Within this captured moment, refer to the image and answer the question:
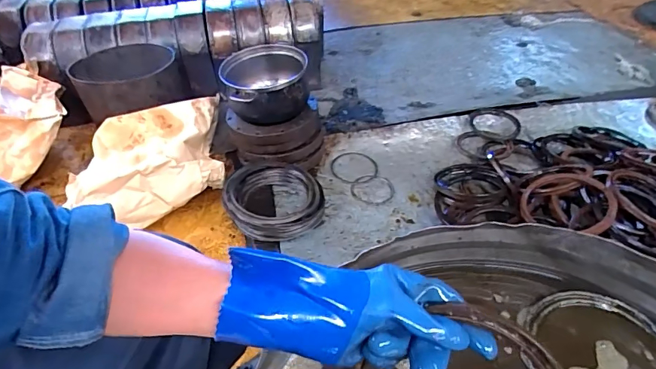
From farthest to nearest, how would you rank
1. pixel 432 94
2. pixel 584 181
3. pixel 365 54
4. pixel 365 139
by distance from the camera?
pixel 365 54
pixel 432 94
pixel 365 139
pixel 584 181

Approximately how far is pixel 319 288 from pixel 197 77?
3.676 ft

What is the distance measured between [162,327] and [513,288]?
0.467 m

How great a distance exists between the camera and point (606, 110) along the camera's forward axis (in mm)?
1393

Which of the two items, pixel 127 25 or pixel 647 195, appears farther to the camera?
pixel 127 25

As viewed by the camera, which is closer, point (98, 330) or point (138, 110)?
point (98, 330)

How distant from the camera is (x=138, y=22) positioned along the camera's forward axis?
130.9 cm

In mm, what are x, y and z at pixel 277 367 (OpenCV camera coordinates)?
(-55, 202, 461)

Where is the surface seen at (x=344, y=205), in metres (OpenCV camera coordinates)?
(0.042, 0.051, 1.027)

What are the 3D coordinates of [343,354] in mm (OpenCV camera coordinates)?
(12, 136, 336)

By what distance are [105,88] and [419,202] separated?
2.777 ft

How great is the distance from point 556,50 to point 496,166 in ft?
3.685

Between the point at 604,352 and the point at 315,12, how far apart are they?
1.198 m

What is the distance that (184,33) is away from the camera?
1316 mm

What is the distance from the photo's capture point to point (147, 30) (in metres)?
1.305

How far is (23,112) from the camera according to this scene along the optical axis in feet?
3.760

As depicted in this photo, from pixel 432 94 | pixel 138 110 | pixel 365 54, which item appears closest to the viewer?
pixel 138 110

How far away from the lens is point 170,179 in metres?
0.981

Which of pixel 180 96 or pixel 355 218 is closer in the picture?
pixel 355 218

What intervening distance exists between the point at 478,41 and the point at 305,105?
45.97 inches

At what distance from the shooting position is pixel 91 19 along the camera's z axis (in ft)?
4.533

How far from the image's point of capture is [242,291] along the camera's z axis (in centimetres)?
32.8

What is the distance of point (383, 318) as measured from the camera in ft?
1.051
